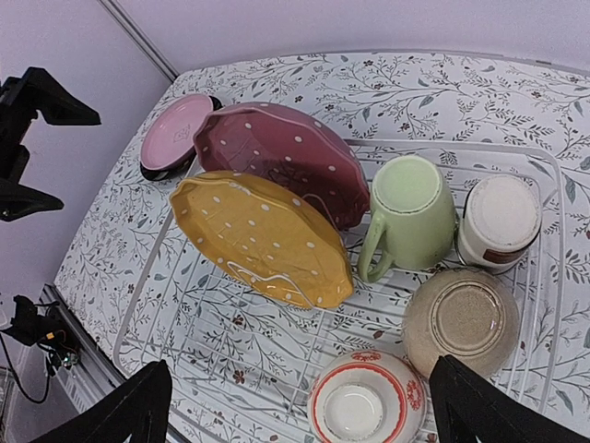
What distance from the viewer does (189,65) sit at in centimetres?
81.1

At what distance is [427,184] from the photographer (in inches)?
8.90

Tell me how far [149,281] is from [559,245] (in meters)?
0.59

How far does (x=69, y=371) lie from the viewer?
47.2 centimetres

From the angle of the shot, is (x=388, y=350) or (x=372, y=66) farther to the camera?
(x=372, y=66)

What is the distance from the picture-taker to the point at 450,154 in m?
0.37

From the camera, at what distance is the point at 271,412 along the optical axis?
0.31 metres

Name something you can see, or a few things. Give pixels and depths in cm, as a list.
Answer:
- small grey-white cup [500,220]: 20.6 cm

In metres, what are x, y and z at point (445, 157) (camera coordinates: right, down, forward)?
(0.193, -0.080, 0.370)

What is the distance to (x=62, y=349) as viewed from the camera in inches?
19.13

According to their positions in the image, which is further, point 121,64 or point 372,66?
point 121,64

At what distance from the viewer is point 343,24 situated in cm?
51.8

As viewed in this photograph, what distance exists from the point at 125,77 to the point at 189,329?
0.74 m

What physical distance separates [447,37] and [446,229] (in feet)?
1.34

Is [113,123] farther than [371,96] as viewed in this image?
Yes

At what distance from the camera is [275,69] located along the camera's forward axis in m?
0.62

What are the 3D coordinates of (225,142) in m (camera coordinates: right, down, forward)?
(-0.074, -0.080, 0.315)

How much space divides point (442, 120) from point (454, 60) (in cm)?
14.8
